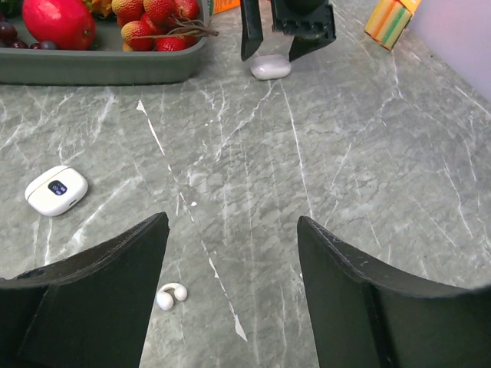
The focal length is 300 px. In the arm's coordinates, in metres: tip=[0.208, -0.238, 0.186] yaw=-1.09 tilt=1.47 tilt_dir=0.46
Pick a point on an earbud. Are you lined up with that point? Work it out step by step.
Earbud: pixel (164, 298)
Where the gripper would land, going straight down: (201, 300)
Error right in the picture ≈ -0.035 m
Error up in the picture ≈ -0.002 m
Picture right, in the arm's axes = (cos(yaw), sin(yaw)) = (cos(-1.09), sin(-1.09)) = (0.462, -0.887)
Picture up, in the arm's axes = (-sin(yaw), cos(yaw)) = (0.887, 0.462)
Move = error right × picture right + error up × picture up = -0.035 × (0.462, -0.887) + (-0.002) × (0.887, 0.462) = (-0.018, 0.030) m
Target = tip + move = (0.208, -0.238) + (-0.018, 0.030) = (0.190, -0.208) m
Length of the move = √((-0.018)² + 0.030²) = 0.035 m
Lined up (within 0.02 m)? 0.035 ≥ 0.02, so no
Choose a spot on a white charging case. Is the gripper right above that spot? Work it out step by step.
White charging case: pixel (58, 188)
Where the gripper would land, going straight down: (201, 300)
Error right in the picture ≈ -0.154 m
Error up in the picture ≈ 0.094 m
Picture right, in the arm's axes = (cos(yaw), sin(yaw)) = (cos(-1.09), sin(-1.09)) = (0.462, -0.887)
Picture up, in the arm's axes = (-sin(yaw), cos(yaw)) = (0.887, 0.462)
Move = error right × picture right + error up × picture up = -0.154 × (0.462, -0.887) + 0.094 × (0.887, 0.462) = (0.012, 0.180) m
Target = tip + move = (0.208, -0.238) + (0.012, 0.180) = (0.220, -0.058) m
Length of the move = √(0.012² + 0.180²) = 0.180 m
Lined up (within 0.02 m)? 0.180 ≥ 0.02, so no
